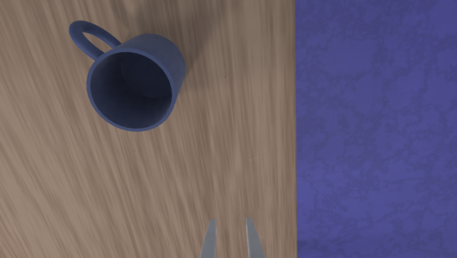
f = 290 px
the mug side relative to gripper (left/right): left
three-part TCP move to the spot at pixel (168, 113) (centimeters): left by 5.1, then up by 2.6, then forward by 10.1
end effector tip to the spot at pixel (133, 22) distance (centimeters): 22.7
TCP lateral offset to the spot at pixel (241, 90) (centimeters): right by 1.6
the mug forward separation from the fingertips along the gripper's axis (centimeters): 18.1
